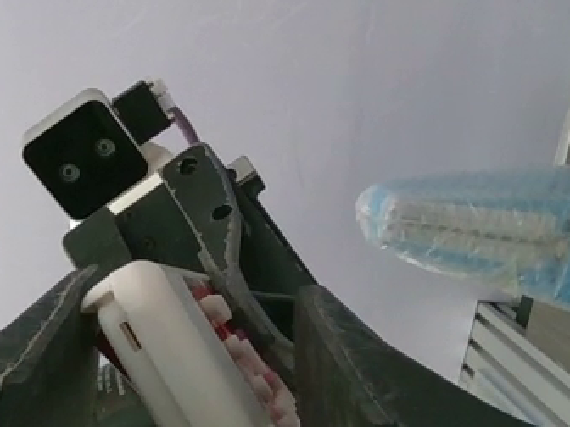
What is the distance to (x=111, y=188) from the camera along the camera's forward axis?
0.985 feet

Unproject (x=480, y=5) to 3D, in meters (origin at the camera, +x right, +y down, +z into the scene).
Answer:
(0.178, -0.191, 0.693)

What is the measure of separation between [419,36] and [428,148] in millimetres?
107

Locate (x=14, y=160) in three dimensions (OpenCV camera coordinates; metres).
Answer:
(-0.239, -0.047, 0.625)

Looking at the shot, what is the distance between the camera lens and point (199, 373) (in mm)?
111

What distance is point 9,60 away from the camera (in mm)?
600

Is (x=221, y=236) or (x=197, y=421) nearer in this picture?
(x=197, y=421)

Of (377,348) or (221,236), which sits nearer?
(377,348)

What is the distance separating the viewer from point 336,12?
66.1 centimetres

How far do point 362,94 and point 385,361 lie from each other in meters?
0.60

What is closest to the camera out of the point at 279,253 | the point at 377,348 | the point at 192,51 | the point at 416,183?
the point at 377,348

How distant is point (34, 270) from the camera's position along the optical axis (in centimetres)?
66.0

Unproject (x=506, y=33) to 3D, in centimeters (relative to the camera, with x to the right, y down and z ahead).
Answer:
(20.5, -16.9, 70.7)

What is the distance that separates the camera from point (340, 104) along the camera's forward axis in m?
0.69

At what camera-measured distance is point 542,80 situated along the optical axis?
729 mm

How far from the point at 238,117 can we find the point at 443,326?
31.6 cm

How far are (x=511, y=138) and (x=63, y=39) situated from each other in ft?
1.43

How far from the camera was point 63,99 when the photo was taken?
621mm

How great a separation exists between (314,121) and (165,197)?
42.1 cm

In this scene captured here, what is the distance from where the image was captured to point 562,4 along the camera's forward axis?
28.00 inches

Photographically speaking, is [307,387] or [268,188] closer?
[307,387]

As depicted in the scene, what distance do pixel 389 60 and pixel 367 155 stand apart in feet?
0.30

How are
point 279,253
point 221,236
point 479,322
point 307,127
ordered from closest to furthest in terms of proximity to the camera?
1. point 221,236
2. point 279,253
3. point 307,127
4. point 479,322
